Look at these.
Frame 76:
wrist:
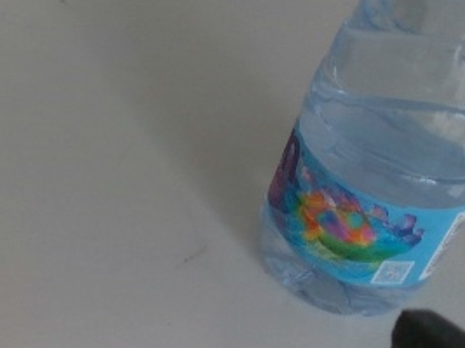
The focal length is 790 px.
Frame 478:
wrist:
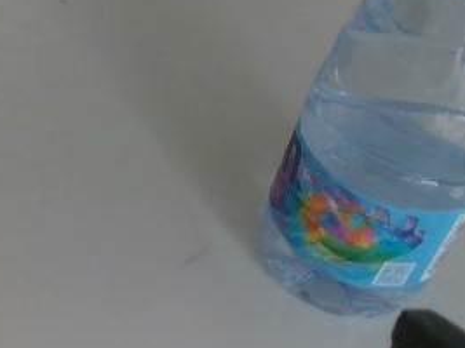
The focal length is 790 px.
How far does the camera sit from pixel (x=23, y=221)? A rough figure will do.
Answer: 29 cm.
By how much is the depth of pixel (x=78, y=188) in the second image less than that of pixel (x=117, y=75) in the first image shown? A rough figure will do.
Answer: 6 cm.
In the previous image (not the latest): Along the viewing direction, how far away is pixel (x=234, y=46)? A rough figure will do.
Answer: 42 cm.
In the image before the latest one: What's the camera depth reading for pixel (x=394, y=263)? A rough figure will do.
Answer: 27 cm.
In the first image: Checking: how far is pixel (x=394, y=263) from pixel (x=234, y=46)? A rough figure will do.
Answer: 18 cm.
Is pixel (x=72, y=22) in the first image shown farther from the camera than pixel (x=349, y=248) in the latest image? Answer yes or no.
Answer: Yes.
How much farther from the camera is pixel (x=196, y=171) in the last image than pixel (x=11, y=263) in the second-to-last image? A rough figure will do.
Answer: 6 cm.
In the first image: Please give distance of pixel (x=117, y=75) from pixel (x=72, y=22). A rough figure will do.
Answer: 5 cm.
